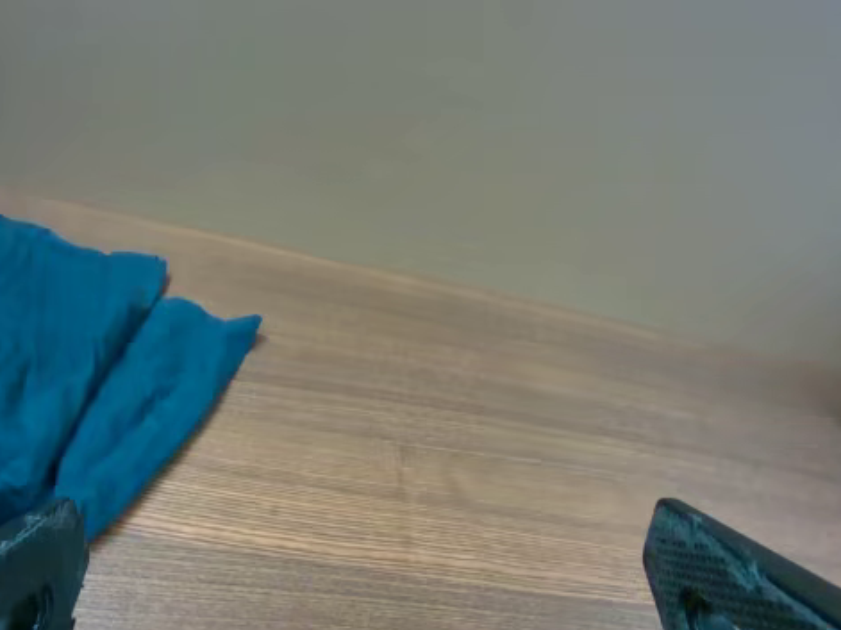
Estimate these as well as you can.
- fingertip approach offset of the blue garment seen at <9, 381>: 19.3 centimetres
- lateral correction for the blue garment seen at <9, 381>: Left
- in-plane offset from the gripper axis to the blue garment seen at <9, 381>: Left: 19.4 centimetres, down: 9.2 centimetres
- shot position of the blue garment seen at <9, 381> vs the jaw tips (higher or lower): Higher
